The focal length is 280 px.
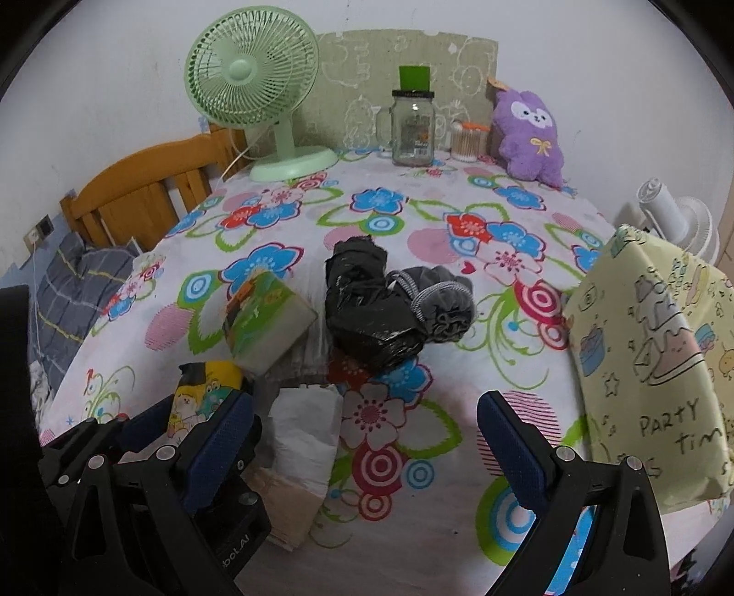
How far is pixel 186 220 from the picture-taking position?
1.213 feet

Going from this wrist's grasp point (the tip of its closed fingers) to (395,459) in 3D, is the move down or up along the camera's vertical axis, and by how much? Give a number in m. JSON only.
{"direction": "down", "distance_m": 0.041}

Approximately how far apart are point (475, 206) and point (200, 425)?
36.4cm

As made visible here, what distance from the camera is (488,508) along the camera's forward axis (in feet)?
0.365

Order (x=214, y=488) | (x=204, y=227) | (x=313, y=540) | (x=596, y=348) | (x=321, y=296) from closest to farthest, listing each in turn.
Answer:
(x=214, y=488) < (x=313, y=540) < (x=596, y=348) < (x=321, y=296) < (x=204, y=227)

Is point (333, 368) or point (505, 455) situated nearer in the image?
point (505, 455)

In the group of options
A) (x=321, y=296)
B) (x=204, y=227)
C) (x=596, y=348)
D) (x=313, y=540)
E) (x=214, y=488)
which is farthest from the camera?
(x=204, y=227)

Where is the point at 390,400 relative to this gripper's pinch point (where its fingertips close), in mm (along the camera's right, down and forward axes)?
(14, 15, 32)

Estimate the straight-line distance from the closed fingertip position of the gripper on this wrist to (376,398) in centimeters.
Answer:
3.7

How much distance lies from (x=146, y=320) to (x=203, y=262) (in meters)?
0.093

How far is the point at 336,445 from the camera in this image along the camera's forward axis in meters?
0.137

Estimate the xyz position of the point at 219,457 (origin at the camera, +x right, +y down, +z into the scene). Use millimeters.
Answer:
(-49, 48, 77)

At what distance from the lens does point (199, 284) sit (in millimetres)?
248

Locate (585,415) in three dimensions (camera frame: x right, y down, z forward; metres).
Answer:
(0.147, 0.067, 0.136)

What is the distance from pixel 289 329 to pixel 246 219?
0.831 ft

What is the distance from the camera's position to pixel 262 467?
12.8 centimetres

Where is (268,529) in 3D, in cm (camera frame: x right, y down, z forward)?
(-3.5, 7.9, 7.7)

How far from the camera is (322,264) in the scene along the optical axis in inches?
9.94

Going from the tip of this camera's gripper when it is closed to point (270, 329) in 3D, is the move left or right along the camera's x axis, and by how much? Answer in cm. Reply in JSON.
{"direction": "left", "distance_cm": 5.3}

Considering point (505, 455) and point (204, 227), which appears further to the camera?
point (204, 227)

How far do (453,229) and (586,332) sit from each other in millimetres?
181

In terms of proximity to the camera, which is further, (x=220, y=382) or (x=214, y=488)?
(x=220, y=382)

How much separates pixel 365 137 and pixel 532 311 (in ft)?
1.698

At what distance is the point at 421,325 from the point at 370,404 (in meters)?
0.055

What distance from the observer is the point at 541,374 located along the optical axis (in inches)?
6.39

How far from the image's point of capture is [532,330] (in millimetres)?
188

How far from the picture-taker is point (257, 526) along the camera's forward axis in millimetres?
74
